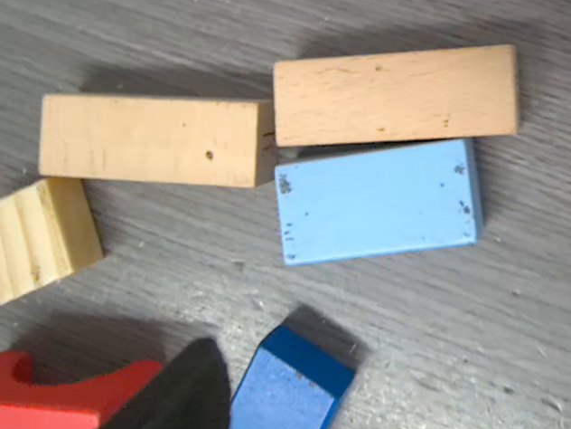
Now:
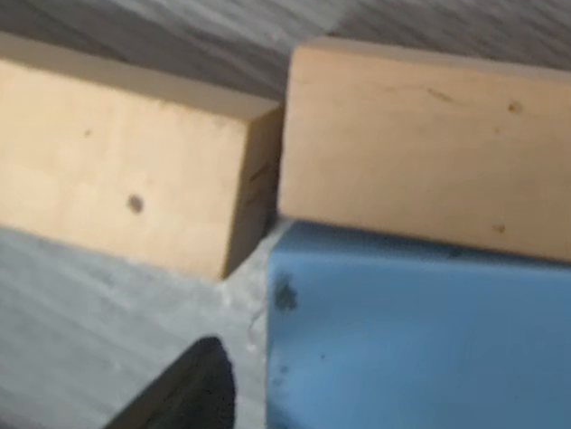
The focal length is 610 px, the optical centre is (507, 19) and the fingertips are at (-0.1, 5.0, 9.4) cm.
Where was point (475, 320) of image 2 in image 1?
[376, 178]
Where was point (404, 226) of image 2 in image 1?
[336, 138]
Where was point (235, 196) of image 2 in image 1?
[256, 142]
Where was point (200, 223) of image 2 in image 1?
[240, 157]
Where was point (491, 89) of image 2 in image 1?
[366, 62]
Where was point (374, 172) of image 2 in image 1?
[318, 114]
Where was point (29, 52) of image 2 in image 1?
[152, 94]
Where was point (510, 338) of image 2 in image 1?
[394, 183]
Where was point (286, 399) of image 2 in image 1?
[293, 240]
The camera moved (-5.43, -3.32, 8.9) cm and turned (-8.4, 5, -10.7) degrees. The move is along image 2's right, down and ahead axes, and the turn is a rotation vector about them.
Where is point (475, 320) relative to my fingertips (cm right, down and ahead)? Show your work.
In image 1: (376, 178)
Lens distortion: small
Without the rotation = (376, 178) rotated by (8.4, -5, 10.7) degrees = (304, 57)
Shift in y = 57 - 320 = -263 px
Pixels from centre = 57 - 19 = 38 px
Depth = (focal length * move down - pixels from centre * move ahead) / shift = (610 * (-3.32) - 38 * 8.9) / (-263) = (-2025.2 - 338.2) / (-263) = -2363.4 / (-263) = 9.0 cm
Right of the camera: about -0.5 cm
Down from the camera: about 4.2 cm
From the fingertips = (right, down, depth) - fingertips = (-0.5, 4.2, 9.0) - (-0.1, 5.0, 9.4) = (-0.4, -0.8, -0.4) cm
Between the fingers? yes
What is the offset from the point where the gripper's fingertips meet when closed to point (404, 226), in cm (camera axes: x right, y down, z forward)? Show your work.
In image 1: (336, 138)
Lens distortion: small
Without the rotation = (336, 138) rotated by (8.4, -5, 10.7) degrees = (269, 11)
Shift in y = 11 - 226 = -215 px
Pixels from centre = 11 - 19 = -8 px
Depth = (focal length * move down - pixels from centre * move ahead) / shift = (610 * (-3.32) - (-8) * 8.9) / (-215) = (-2025.2 - (-71.2)) / (-215) = -1954 / (-215) = 9.1 cm
Right of the camera: about -1.5 cm
Down from the camera: about 2.9 cm
From the fingertips = (right, down, depth) - fingertips = (-1.5, 2.9, 9.1) - (-0.1, 5.0, 9.4) = (-1.4, -2.1, -0.3) cm
Between the fingers? no
